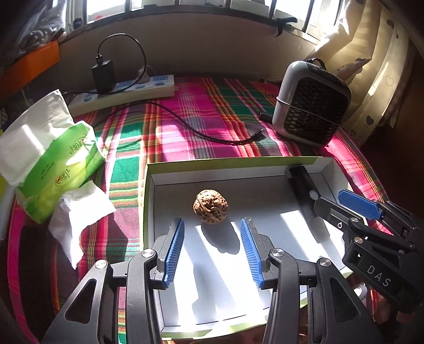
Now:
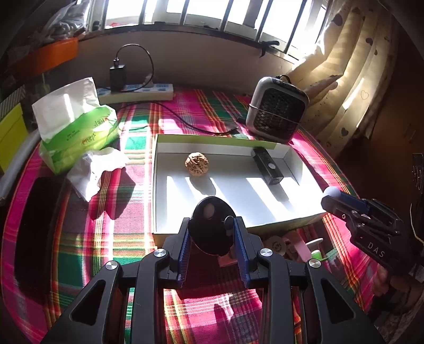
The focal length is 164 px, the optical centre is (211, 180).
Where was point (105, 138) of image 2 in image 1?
[84, 171]
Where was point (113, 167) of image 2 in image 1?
[95, 219]
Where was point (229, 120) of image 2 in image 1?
[250, 119]
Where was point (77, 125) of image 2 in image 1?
[50, 157]
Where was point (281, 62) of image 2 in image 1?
[301, 42]
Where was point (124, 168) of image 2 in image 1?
[112, 214]
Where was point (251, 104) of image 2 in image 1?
[279, 99]
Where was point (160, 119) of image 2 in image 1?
[158, 127]
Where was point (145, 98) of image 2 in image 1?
[140, 97]
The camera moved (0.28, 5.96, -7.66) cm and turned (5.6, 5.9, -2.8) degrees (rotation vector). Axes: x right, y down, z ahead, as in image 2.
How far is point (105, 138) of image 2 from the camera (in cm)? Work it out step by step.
Match in image 1: (84, 171)
Lens distortion: too large to triangulate
Depth by eye ≈ 20.7 cm
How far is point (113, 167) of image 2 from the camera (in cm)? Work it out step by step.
Match in image 1: (95, 219)
Lens distortion: too large to triangulate
Depth by eye ≈ 18.8 cm
